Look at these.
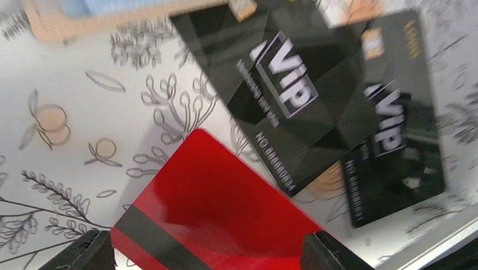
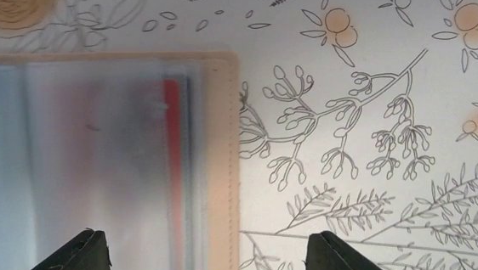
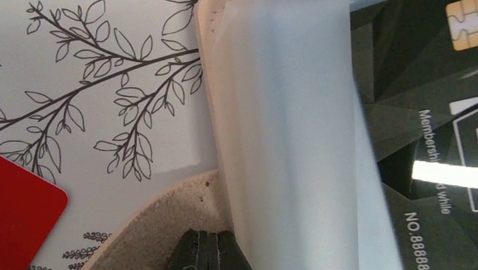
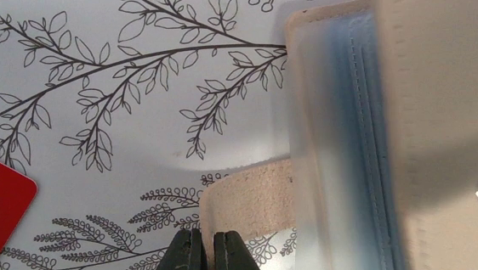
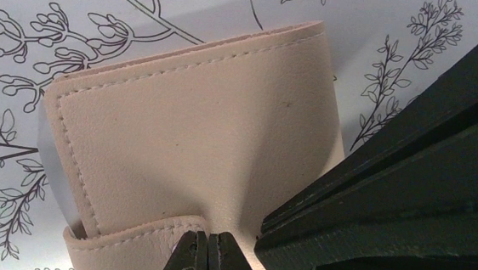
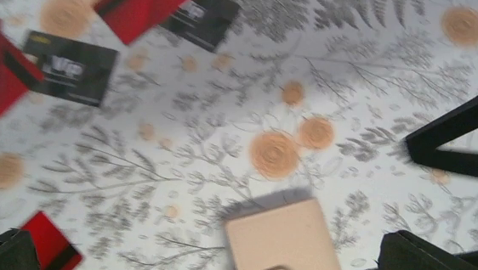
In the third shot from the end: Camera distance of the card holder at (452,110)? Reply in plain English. Looks like 9.1 centimetres.
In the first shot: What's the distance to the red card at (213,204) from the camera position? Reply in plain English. It's 12.7 centimetres away.
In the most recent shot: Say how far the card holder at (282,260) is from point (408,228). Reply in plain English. Approximately 10.8 centimetres.
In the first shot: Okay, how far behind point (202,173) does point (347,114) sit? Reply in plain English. My estimate is 3.2 centimetres.
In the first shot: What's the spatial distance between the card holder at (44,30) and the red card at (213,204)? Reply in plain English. ~8.0 centimetres
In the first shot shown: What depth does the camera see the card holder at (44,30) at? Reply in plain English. Around 11.0 centimetres.
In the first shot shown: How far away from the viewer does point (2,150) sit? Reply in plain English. About 11.1 centimetres.
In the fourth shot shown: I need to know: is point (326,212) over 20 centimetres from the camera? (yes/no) No
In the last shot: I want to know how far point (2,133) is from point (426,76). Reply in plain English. Around 36.7 centimetres, point to point.
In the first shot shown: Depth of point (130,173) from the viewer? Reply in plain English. Roughly 12.7 centimetres from the viewpoint.
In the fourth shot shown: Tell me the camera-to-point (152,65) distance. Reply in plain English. About 9.9 centimetres from the camera.
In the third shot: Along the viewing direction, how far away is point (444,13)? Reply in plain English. About 8.5 centimetres from the camera.
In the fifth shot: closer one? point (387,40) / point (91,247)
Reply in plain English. Closer: point (91,247)
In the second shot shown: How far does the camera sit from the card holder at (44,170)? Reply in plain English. Depth: 15.1 centimetres.
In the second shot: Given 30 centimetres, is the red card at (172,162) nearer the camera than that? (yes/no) Yes
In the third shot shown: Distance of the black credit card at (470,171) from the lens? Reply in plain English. The black credit card at (470,171) sits about 9.6 centimetres away.
